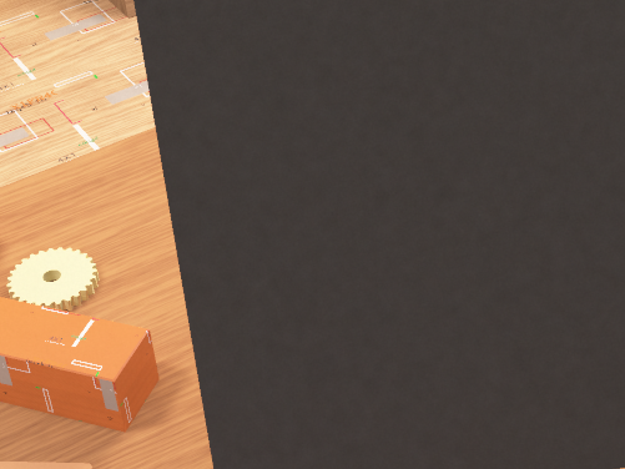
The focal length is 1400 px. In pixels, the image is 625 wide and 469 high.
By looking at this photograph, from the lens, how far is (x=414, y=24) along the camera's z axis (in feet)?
1.242

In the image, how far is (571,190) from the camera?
0.424 meters

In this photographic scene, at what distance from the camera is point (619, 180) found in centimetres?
42.4

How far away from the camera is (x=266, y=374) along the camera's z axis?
17.71 inches

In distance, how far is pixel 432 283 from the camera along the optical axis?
43.8 centimetres

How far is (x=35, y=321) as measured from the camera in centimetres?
72.9

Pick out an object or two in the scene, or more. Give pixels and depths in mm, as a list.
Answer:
- gear (51,267): 810 mm

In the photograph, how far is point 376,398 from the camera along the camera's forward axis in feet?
1.525
